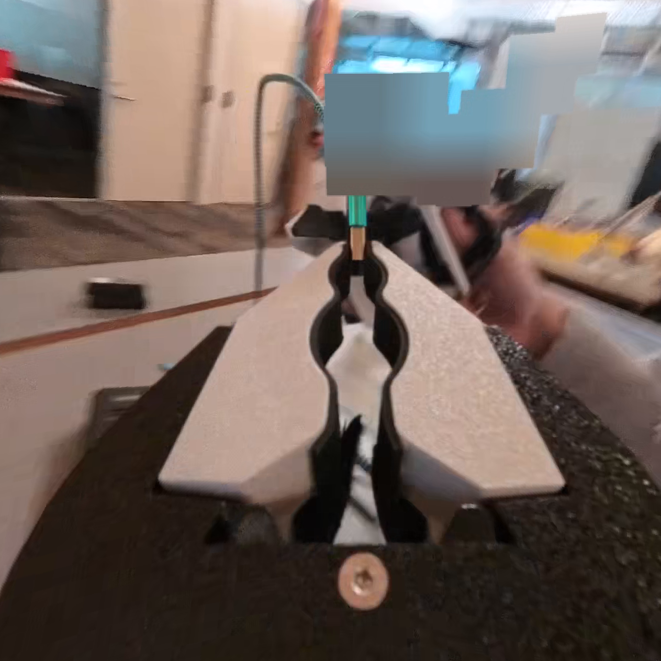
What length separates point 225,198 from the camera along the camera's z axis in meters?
4.885

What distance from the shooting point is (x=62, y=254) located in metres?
2.495

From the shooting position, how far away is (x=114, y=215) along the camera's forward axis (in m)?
3.499

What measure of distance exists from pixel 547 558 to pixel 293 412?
0.142 ft

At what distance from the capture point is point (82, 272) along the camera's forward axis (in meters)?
0.531

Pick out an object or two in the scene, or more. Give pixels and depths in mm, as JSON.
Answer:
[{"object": "teal plug", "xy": [356, 221], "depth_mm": 129}]

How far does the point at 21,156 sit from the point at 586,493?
13.879ft

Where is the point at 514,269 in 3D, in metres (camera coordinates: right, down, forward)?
(0.113, -0.039, 0.249)

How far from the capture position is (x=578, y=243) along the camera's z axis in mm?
1848

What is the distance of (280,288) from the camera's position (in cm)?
10.8

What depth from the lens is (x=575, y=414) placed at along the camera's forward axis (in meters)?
0.074

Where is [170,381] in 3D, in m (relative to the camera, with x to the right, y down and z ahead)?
(-0.030, 0.009, 0.085)

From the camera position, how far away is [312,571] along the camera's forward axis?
0.054m

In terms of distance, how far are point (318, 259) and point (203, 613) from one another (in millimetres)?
86
